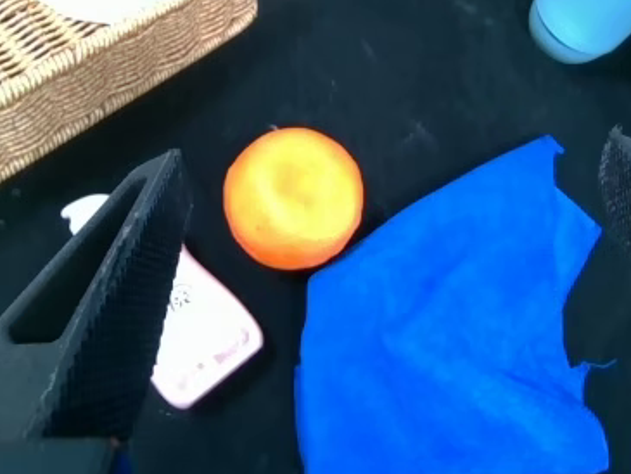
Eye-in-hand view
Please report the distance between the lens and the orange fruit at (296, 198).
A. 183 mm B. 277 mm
B.

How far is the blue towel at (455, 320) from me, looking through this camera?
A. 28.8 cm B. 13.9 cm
A.

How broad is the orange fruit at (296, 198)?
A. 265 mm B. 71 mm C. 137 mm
B.

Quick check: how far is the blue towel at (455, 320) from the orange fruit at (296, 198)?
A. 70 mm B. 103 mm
B.

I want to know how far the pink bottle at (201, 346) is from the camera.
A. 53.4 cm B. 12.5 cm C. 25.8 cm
C.

